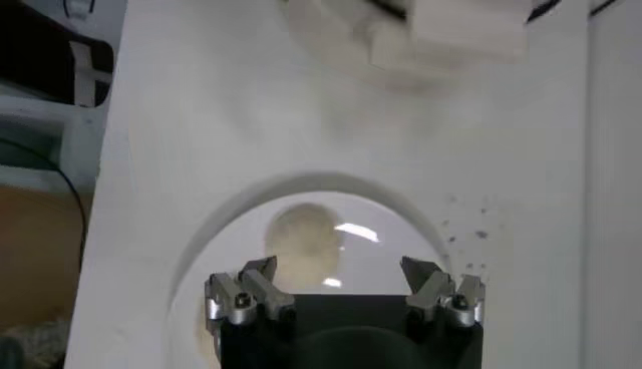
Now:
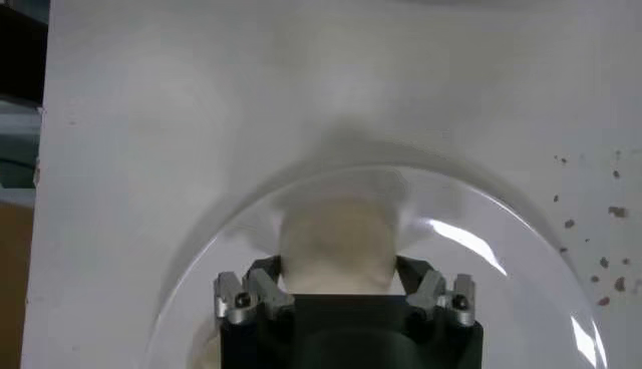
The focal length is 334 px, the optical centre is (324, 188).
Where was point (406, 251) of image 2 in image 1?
[346, 248]
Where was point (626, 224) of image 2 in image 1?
[487, 242]
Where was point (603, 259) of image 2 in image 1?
[469, 263]
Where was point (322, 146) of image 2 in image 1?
[297, 174]
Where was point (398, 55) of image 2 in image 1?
[354, 118]
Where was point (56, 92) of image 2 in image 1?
[112, 117]
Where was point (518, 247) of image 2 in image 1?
[416, 251]
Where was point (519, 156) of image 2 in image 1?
[424, 193]
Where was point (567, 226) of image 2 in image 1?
[450, 240]
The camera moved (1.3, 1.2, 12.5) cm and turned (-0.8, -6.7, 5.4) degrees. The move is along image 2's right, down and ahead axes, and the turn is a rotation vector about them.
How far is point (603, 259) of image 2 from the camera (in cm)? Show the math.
In image 1: (469, 263)
Lens distortion: small
Corrected for the turn = (469, 263) rotated by (0.8, 6.7, -5.4) degrees = (524, 246)
Shift in x = 524 − 603 = -79 px
Pixels from centre = 524 − 324 = 200 px
Depth = (focal length × move right − pixels from centre × move ahead) ÷ shift = (334 × 1.3 − 200 × 12.5) ÷ (-79) = (434.2 − 2500) ÷ (-79) = -2065.8 ÷ (-79) = 26.1 cm
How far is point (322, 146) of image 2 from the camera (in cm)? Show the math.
In image 1: (297, 174)
Lens distortion: small
Corrected for the turn = (297, 174) rotated by (0.8, 6.7, -5.4) degrees = (335, 170)
Shift in y = 170 − 146 = 24 px
Pixels from centre = 170 − 188 = -18 px
Depth = (focal length × move down − pixels from centre × move ahead) ÷ shift = (334 × 1.2 − (-18) × 12.5) ÷ 24 = (400.8 − (-225)) ÷ 24 = 625.8 ÷ 24 = 26.1 cm
